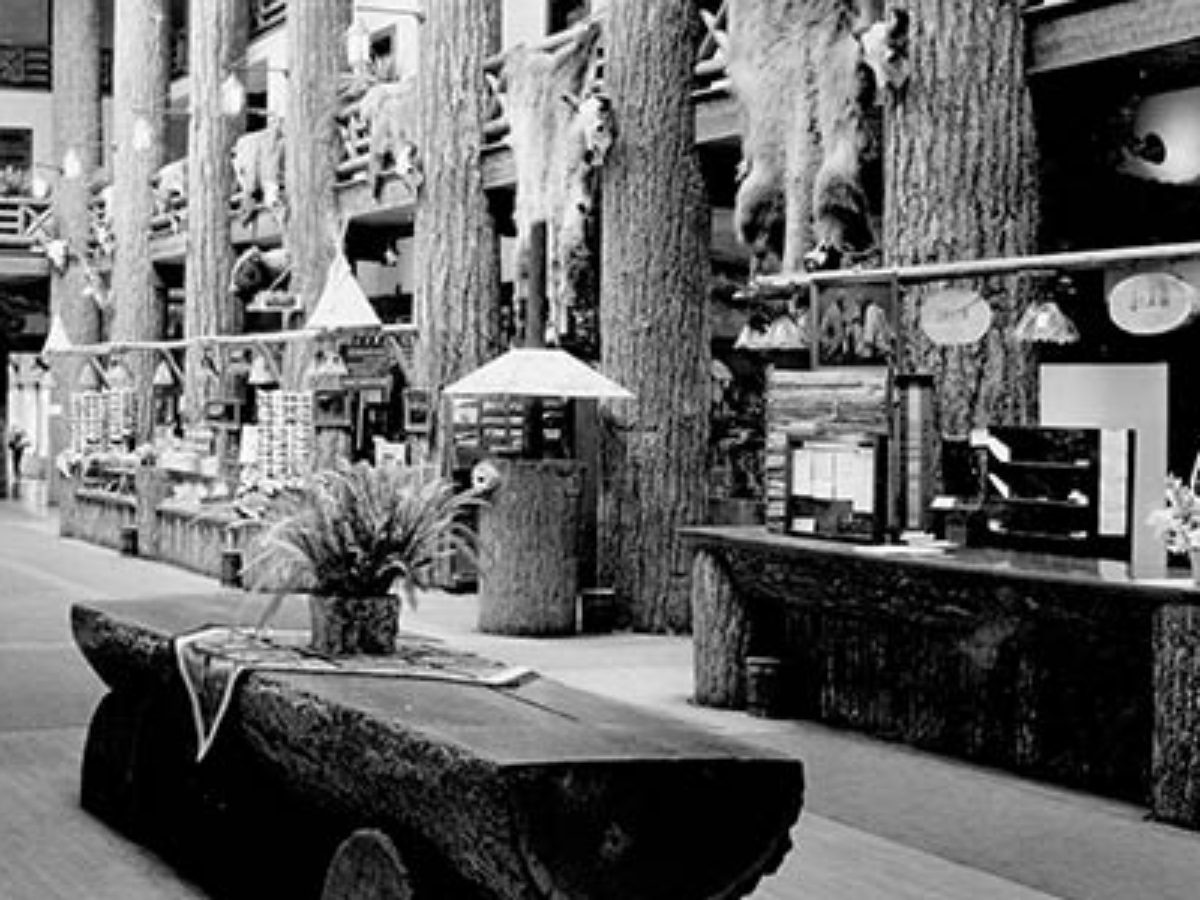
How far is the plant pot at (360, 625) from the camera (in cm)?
655.1
